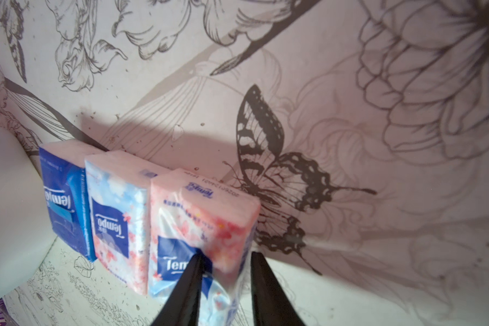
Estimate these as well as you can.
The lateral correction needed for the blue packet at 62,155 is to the left.
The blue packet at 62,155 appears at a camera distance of 12.4 cm.
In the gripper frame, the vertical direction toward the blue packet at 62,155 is up.
